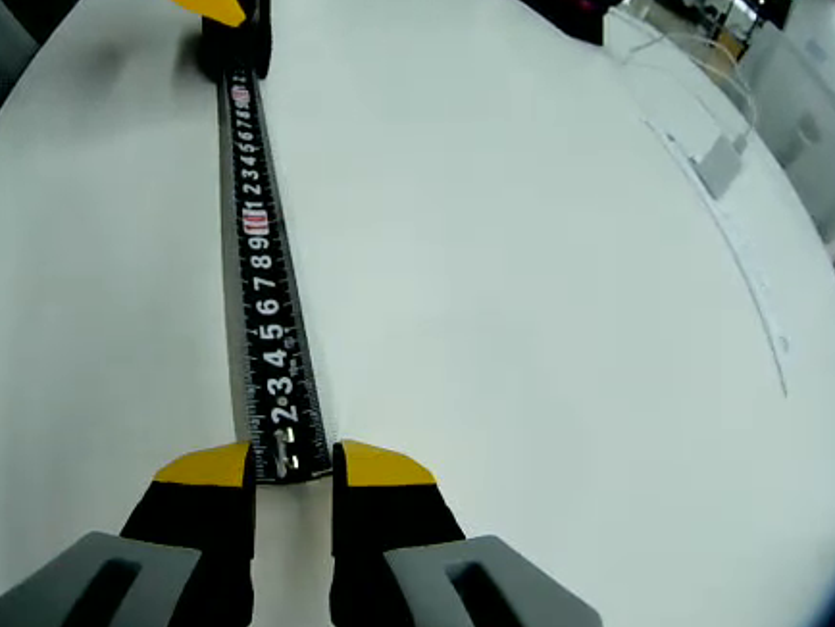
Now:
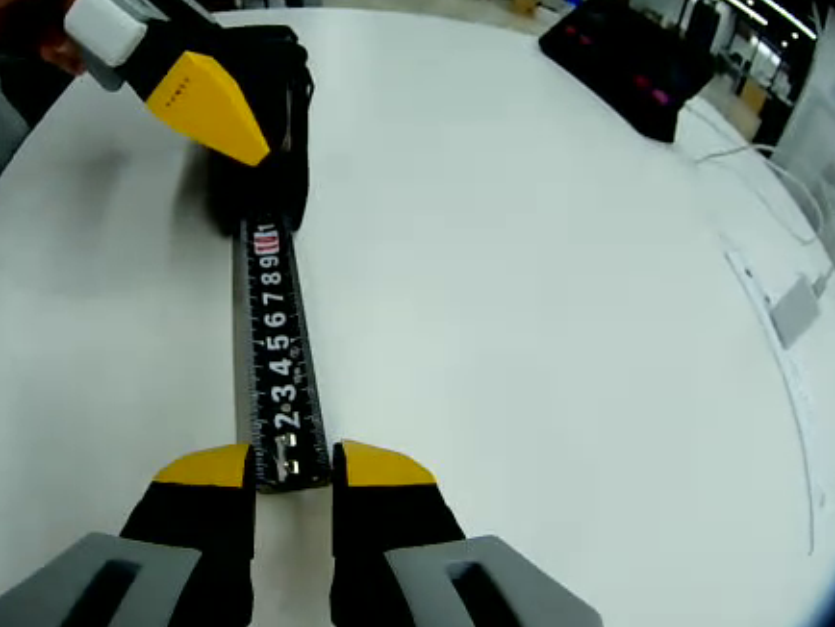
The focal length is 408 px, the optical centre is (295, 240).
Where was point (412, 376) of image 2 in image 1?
[359, 157]
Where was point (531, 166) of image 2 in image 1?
[459, 47]
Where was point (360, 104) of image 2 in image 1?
[316, 9]
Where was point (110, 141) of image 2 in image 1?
[114, 45]
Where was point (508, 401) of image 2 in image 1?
[436, 175]
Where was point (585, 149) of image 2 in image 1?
[511, 40]
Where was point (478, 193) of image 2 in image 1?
[410, 60]
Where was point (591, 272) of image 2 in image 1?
[507, 111]
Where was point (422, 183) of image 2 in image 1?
[365, 54]
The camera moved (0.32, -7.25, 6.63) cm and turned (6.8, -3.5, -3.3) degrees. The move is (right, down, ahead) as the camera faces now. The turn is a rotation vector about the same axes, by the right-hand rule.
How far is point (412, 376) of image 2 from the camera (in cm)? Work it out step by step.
Same point in image 1: (359, 157)
Lens distortion: too large to triangulate
Depth by eye ~ 15.6 cm
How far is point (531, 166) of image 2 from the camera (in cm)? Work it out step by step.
Same point in image 1: (459, 47)
Lens distortion: too large to triangulate
Depth by eye ~ 25.9 cm
